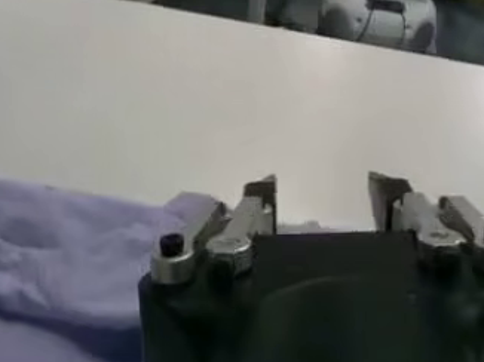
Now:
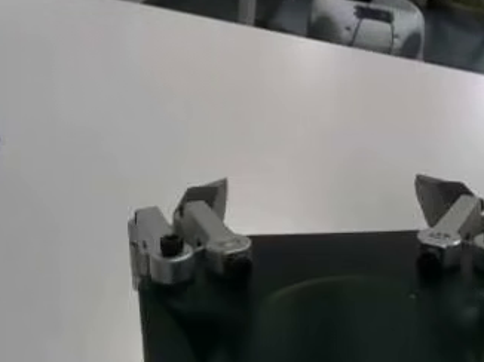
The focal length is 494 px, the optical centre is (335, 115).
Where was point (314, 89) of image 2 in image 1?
[324, 88]
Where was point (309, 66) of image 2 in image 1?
[319, 63]
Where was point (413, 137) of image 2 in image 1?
[426, 135]
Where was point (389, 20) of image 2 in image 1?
[400, 10]
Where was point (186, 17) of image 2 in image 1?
[195, 16]
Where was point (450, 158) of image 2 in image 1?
[464, 156]
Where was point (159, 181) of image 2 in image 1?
[170, 186]
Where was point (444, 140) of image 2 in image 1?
[457, 137]
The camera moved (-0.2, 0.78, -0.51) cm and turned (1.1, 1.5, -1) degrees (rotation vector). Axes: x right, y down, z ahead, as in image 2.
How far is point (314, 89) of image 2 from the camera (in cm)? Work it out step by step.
Same point in image 1: (324, 88)
Lens distortion: small
Corrected for the turn = (324, 88) rotated by (-1.1, -1.5, 1) degrees = (311, 97)
Disparity in y = 97 − 89 = 8 px, too small to triangulate
Estimated depth ≈ 50.5 cm
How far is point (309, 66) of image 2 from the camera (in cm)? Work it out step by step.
Same point in image 1: (319, 63)
Lens distortion: small
Corrected for the turn = (319, 63) rotated by (-1.1, -1.5, 1) degrees = (307, 72)
Disparity in y = 72 − 66 = 6 px, too small to triangulate
Estimated depth ≈ 54.9 cm
